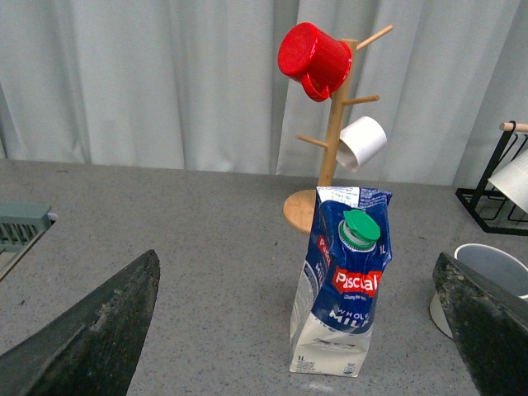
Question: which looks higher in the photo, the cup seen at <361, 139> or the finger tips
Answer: the cup seen at <361, 139>

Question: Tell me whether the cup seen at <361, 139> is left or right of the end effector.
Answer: right

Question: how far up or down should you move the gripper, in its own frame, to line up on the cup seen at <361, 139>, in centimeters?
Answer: 10.3 centimetres down

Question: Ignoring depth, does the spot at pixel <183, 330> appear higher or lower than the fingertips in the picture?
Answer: lower

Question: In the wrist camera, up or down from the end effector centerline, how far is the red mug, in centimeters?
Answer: 2.2 centimetres up

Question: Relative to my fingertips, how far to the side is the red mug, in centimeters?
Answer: 4.8 centimetres to the right

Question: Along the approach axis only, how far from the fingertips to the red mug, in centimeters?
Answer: 34.2 centimetres

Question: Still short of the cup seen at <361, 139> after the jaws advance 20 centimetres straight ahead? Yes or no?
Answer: yes

